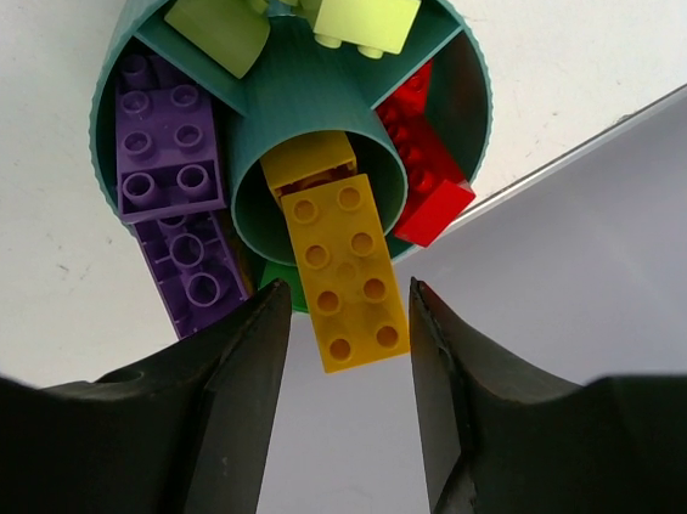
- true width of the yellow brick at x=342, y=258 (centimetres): 3.1
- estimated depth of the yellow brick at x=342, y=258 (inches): 6.5
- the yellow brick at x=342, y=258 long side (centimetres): 6.2
